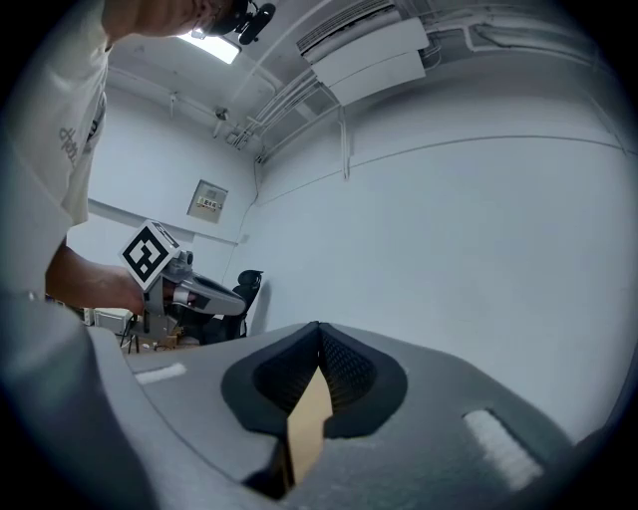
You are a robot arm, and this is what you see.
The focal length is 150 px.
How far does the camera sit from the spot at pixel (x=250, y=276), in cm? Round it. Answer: Approximately 127 cm.
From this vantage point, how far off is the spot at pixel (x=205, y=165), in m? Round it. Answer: 1.68 m from the camera.
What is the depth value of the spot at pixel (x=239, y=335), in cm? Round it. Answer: I'd estimate 123 cm.
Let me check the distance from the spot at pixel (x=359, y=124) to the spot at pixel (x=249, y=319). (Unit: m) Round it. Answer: Roughly 2.42 m.
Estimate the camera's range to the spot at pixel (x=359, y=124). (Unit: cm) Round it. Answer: That's 121 cm.
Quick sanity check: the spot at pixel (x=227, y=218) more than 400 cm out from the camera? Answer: no
